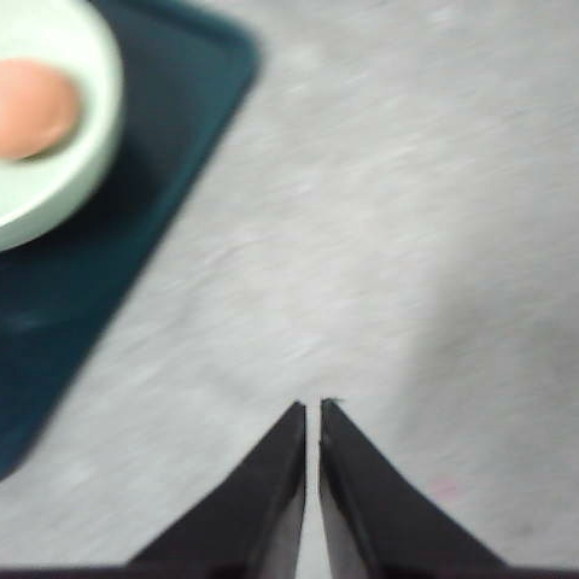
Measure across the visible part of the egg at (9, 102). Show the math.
Actual span ≈ 4.5 cm
Opposite edges: (9, 59), (9, 158)
Apparent span = 158 − 59 = 99 px
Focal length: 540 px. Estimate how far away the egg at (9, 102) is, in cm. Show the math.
Distance = focal length × actual span / apparent span = 540 × 4.5 / 99 = 24.5 cm
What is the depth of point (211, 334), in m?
0.264
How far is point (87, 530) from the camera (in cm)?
23.3
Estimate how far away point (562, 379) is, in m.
0.271
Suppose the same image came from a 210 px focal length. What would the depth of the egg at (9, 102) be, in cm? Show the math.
Distance = focal length × actual span / apparent span = 210 × 4.5 / 99 = 9.5 cm
